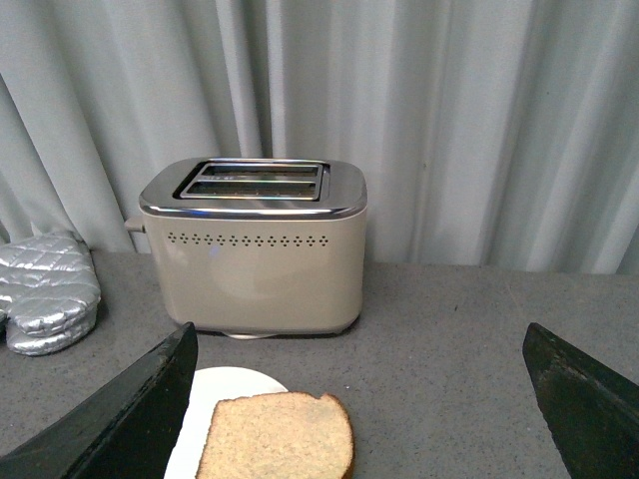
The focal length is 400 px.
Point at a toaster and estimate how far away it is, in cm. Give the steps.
Position in the image: (256, 239)
Edges: (150, 245), (364, 250)
Size in the image = sqrt((364 - 150)^2 + (250 - 245)^2) = 214 px
True size: about 23.4 cm
Distance from the camera = focal length * true size / size in the image = 400 * 23.4 / 214 = 43.7 cm
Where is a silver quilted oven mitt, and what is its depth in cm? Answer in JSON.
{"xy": [50, 288], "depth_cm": 52.2}
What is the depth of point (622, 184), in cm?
56.4
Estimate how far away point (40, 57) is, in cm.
50.9
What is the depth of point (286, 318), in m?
0.469
